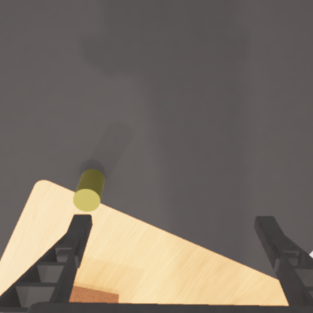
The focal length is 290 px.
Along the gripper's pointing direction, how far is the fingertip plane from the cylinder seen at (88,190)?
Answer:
~0.112 metres.
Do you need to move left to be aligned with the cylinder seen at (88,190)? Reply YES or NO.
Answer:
YES.
